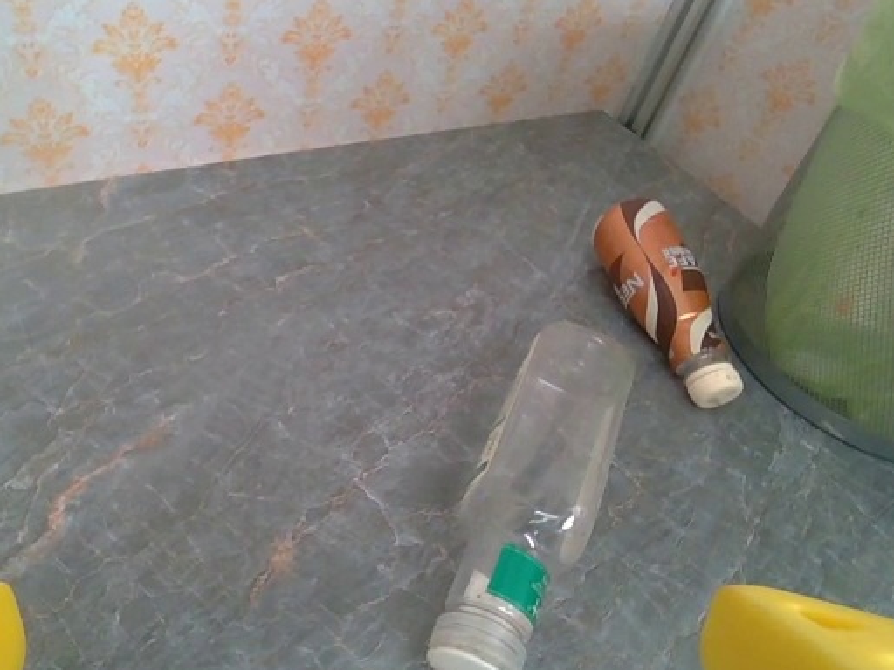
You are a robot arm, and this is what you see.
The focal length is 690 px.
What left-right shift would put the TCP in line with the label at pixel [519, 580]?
right 7.0 cm

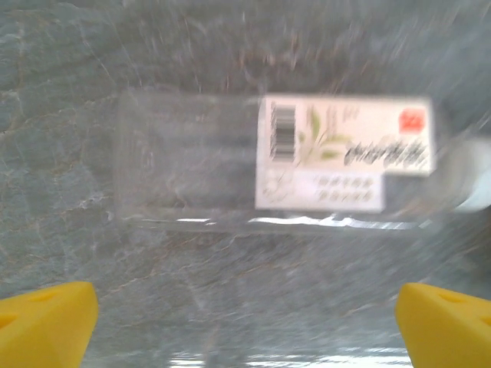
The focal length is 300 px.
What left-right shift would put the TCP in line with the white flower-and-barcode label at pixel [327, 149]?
right 5.1 cm

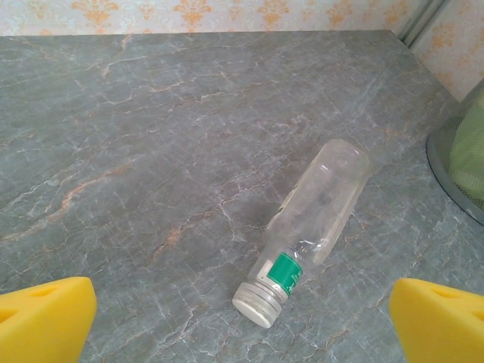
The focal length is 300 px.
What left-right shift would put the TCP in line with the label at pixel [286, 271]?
right 3.8 cm

